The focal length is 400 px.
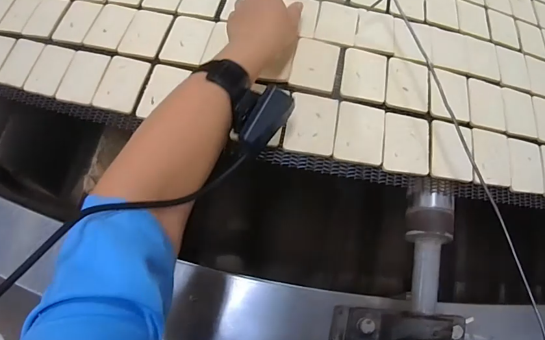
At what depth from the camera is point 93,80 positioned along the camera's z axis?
0.48m

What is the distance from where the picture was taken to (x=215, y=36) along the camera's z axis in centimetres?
51.7

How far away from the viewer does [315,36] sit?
0.52 meters

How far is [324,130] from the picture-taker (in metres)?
0.47

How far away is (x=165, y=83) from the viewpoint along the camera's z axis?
0.49 m

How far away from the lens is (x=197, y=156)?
33.2 cm

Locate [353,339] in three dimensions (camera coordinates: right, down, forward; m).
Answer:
(0.092, 0.208, 0.446)

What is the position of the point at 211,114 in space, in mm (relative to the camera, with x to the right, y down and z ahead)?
(-54, -48, 349)

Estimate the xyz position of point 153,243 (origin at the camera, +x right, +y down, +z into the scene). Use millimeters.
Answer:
(-82, 52, 265)

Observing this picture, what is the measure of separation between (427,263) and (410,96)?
218 mm

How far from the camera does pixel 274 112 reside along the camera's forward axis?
1.253 feet

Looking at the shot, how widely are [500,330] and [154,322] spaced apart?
1.907ft

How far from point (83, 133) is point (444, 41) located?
68.9 cm

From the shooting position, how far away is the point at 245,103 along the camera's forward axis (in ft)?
1.24

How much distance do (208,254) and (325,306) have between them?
3.264 feet

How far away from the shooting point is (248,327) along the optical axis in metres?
0.56
